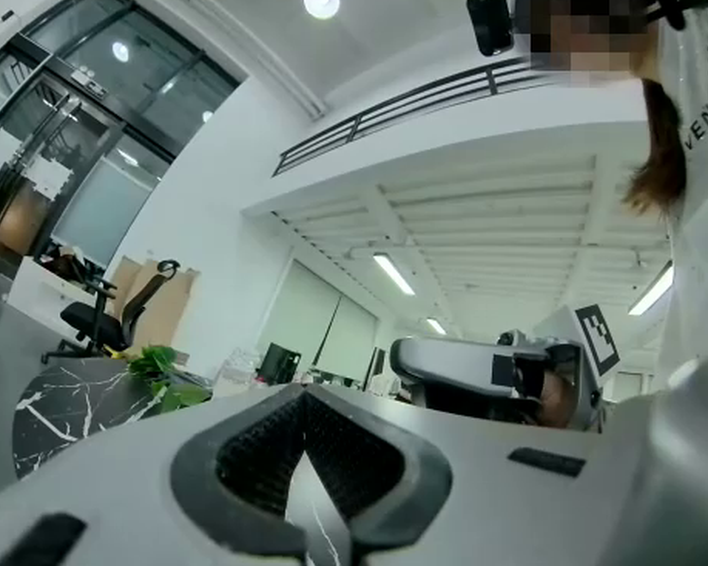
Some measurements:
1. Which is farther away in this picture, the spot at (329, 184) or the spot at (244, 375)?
The spot at (329, 184)
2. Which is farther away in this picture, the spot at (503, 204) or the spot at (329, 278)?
The spot at (329, 278)
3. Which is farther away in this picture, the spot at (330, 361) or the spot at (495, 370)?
The spot at (330, 361)
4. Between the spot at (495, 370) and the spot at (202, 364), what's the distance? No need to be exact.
12 feet
